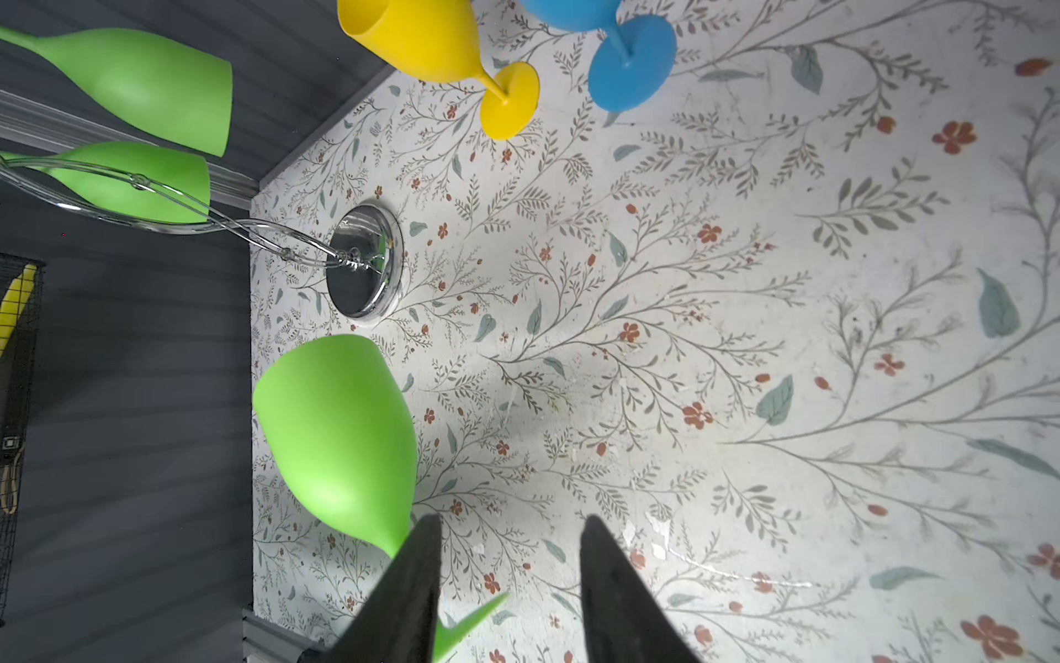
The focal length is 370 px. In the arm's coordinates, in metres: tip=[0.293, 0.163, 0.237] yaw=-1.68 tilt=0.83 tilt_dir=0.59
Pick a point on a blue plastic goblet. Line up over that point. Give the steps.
Blue plastic goblet: pixel (631, 65)
Where the gripper would land: (679, 429)
Offset right in the image ≈ -0.019 m
Offset up in the image ≈ 0.284 m
Image right, in the arm's axes = (cos(yaw), sin(yaw)) = (cos(-1.68), sin(-1.68)) = (-0.109, -0.994)
Image up, in the arm's axes = (-sin(yaw), cos(yaw)) = (0.994, -0.109)
Move = offset right × image right + offset up × image up = -0.019 × (-0.109, -0.994) + 0.284 × (0.994, -0.109) = (0.284, -0.012) m
Target = tip + move = (0.293, 0.163) + (0.284, -0.012) = (0.577, 0.151) m
Length of the move = √(0.284² + (-0.012)²) = 0.284 m
Already lined up (within 0.02 m)? 0.284 ≥ 0.02, so no
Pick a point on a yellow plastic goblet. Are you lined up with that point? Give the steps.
Yellow plastic goblet: pixel (421, 35)
Where the gripper would land: (679, 429)
Offset right in the image ≈ -0.128 m
Offset up in the image ≈ 0.264 m
Image right, in the arm's axes = (cos(yaw), sin(yaw)) = (cos(-1.68), sin(-1.68)) = (-0.109, -0.994)
Image up, in the arm's axes = (-sin(yaw), cos(yaw)) = (0.994, -0.109)
Move = offset right × image right + offset up × image up = -0.128 × (-0.109, -0.994) + 0.264 × (0.994, -0.109) = (0.276, 0.098) m
Target = tip + move = (0.293, 0.163) + (0.276, 0.098) = (0.569, 0.261) m
Length of the move = √(0.276² + 0.098²) = 0.293 m
Lined up (within 0.02 m)? 0.293 ≥ 0.02, so no
